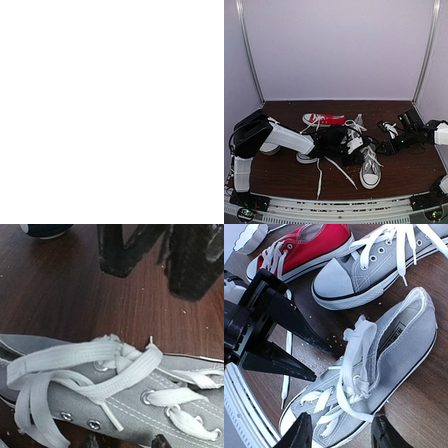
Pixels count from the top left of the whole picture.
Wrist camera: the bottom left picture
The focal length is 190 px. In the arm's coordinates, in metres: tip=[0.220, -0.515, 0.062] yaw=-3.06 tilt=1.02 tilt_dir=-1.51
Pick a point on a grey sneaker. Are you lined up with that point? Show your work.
Grey sneaker: at (129, 396)
Where the gripper would land if lowered vertically: (124, 444)
Error right in the picture ≈ 0.002 m
Error up in the picture ≈ 0.025 m
Picture right, in the arm's axes = (cos(yaw), sin(yaw)) = (cos(-3.06), sin(-3.06)) = (-0.997, -0.082)
Picture up, in the arm's axes = (-sin(yaw), cos(yaw)) = (0.082, -0.997)
Move = error right × picture right + error up × picture up = 0.002 × (-0.997, -0.082) + 0.025 × (0.082, -0.997) = (0.000, -0.025) m
Target = tip + move = (0.220, -0.515) + (0.000, -0.025) = (0.220, -0.540) m
Distance to move = √(0.000² + (-0.025)²) = 0.025 m
Lined up (within 0.02 m)? 0.025 ≥ 0.02, so no
